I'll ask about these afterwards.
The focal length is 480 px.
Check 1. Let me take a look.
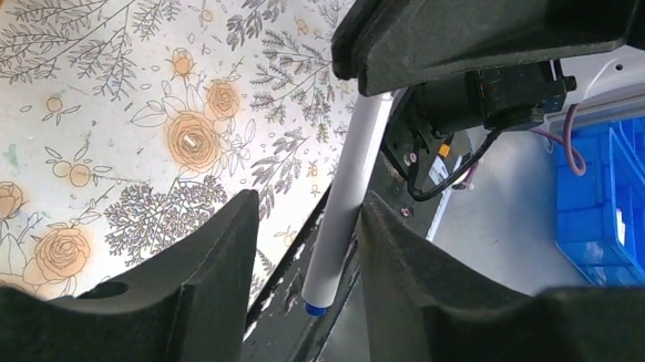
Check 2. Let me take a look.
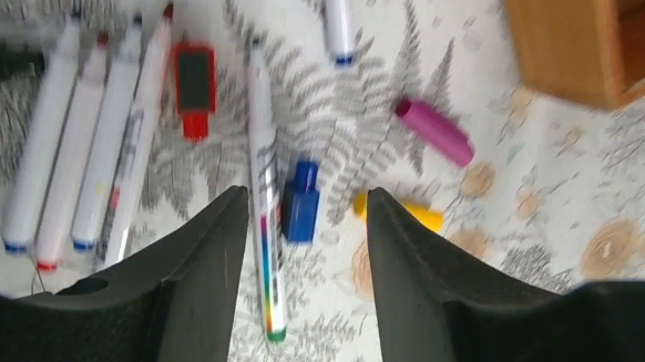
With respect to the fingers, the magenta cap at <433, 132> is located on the right.
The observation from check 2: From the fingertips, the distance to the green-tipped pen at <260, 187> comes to forty-three millimetres.
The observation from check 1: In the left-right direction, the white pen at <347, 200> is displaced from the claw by twelve millimetres right.
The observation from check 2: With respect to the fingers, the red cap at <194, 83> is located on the left.
